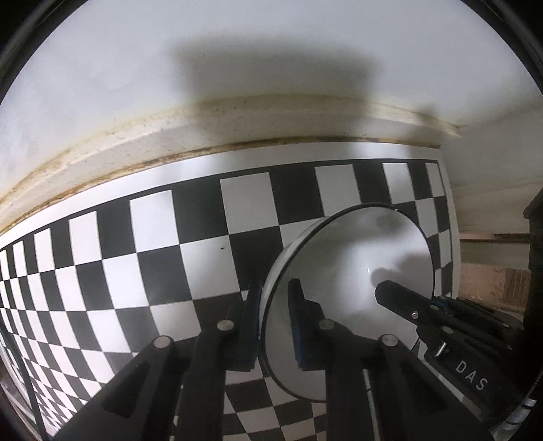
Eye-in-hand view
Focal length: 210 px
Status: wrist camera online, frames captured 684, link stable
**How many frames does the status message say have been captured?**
684 frames

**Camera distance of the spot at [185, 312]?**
~148 millimetres

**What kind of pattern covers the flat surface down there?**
A black-and-white checkerboard

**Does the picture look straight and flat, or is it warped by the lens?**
Warped, like a fisheye view

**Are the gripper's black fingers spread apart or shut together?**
The gripper is open, with its fingers spread apart.

